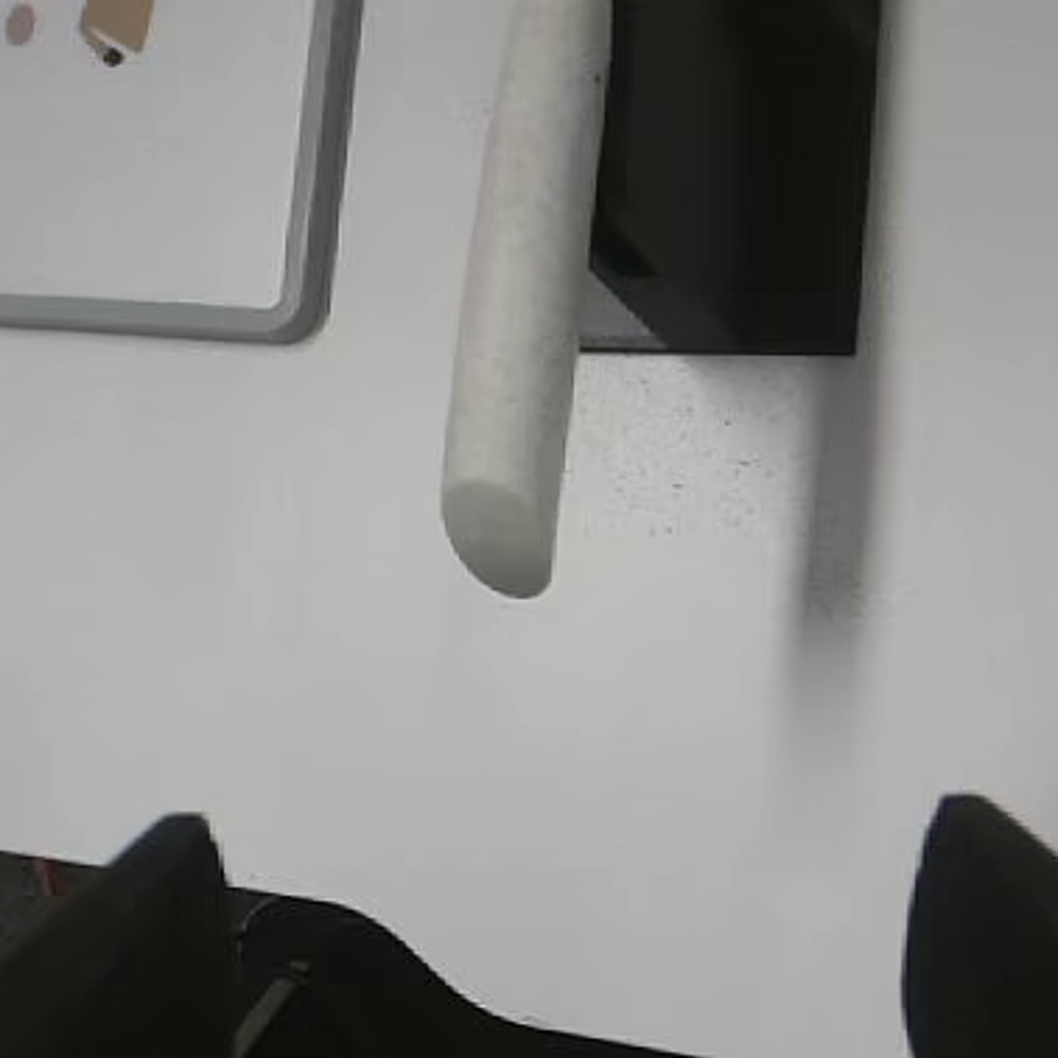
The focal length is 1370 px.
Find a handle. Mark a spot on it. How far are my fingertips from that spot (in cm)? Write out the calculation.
Where the fingertips would meet: pixel (575, 906), depth ≈ 12.1 cm
Handle: pixel (535, 211), depth ≈ 22.9 cm
Ahead = object depth − fingertip depth = 22.9 − 12.1 = 10.8 cm
Right of the fingertips ≈ -0.8 cm
Down from the fingertips ≈ -9.3 cm
Total distance = √(ahead² + right² + down²) = √(10.8² + (-0.8)² + (-9.3)²) = 14.3 cm
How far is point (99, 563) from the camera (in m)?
0.420
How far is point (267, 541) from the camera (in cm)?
40.5
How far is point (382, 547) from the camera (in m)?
0.394
